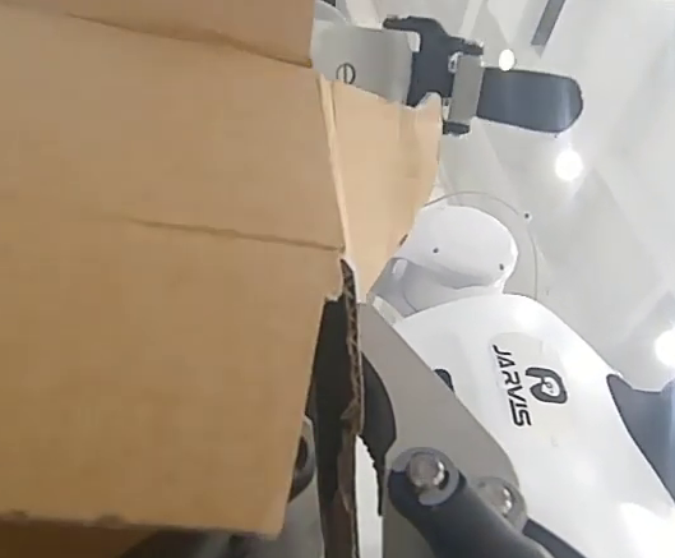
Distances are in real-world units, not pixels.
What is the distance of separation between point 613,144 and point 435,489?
5682mm

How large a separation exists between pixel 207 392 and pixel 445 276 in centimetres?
57.8

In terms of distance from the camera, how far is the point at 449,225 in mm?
643

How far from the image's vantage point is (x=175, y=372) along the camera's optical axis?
2.65 inches

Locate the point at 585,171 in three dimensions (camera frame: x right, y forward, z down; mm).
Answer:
(2172, 5353, -940)

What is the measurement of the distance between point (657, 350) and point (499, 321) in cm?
495.8

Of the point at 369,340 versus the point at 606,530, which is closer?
the point at 369,340

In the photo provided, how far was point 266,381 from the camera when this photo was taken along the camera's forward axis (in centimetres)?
6.8

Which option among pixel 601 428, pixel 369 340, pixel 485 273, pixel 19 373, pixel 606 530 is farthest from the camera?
pixel 485 273

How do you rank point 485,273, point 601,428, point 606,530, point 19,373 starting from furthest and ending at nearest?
1. point 485,273
2. point 601,428
3. point 606,530
4. point 19,373

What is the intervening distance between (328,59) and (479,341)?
28.8 cm

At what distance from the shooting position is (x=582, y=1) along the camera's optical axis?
5.182 metres

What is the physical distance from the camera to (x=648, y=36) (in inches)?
187.65

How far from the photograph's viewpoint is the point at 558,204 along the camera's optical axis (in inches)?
219.69

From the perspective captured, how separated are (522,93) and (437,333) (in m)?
0.288

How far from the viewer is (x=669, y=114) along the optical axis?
4.714 m

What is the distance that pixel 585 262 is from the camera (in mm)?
5376

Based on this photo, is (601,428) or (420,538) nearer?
(420,538)

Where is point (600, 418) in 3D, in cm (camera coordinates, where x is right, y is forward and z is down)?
(19.9, 45.1, 10.5)

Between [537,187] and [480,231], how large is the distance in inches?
214.19

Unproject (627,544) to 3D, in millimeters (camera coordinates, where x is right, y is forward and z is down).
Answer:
(203, 410, 186)

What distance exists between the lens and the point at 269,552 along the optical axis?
0.286ft
